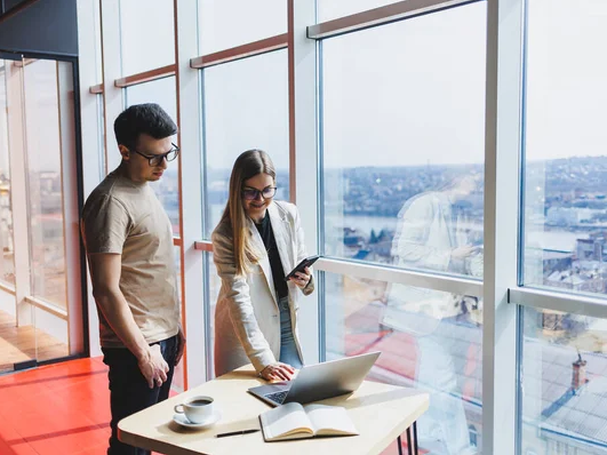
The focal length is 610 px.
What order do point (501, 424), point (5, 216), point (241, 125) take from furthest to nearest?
1. point (5, 216)
2. point (241, 125)
3. point (501, 424)

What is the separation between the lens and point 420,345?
3083mm

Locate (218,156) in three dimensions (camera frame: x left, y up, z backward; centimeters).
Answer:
(61, 51, -442)

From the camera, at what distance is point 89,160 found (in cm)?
572

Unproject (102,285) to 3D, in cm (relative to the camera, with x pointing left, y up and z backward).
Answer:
(71, -20, -216)

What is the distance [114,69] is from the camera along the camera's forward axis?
536 cm

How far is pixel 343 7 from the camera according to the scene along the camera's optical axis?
331cm

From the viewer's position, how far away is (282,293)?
2.61m

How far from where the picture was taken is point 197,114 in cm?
444

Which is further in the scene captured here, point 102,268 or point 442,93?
point 442,93

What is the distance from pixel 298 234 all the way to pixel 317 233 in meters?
0.81

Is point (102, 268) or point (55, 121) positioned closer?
point (102, 268)

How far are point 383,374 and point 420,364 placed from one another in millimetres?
265

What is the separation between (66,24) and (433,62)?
400cm

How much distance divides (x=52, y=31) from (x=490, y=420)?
4927mm

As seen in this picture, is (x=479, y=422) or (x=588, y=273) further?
(x=479, y=422)

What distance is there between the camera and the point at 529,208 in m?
2.56

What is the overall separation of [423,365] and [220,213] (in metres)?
1.99

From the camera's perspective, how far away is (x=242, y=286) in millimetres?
2440

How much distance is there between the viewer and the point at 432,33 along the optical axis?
2874 millimetres

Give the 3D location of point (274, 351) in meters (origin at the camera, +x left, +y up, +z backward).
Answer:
(0.12, -0.51, -2.55)

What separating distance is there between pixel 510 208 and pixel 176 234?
3.11 m

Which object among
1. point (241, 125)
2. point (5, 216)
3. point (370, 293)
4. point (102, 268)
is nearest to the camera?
point (102, 268)
